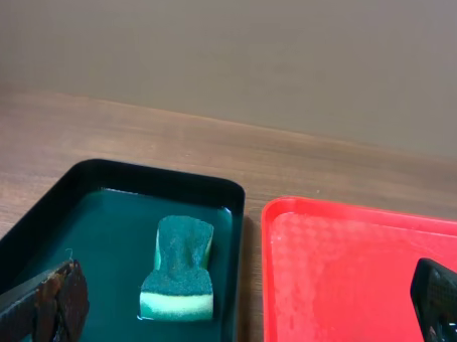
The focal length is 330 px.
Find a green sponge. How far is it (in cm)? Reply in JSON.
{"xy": [176, 293], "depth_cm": 24.6}
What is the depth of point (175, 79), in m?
0.58
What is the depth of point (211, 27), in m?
0.53
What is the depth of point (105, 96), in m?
0.59
